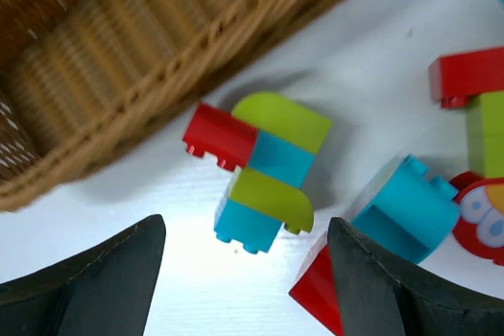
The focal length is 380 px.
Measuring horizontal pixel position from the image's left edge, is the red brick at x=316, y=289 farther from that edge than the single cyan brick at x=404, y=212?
no

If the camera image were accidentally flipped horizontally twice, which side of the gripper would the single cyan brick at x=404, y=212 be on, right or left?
right

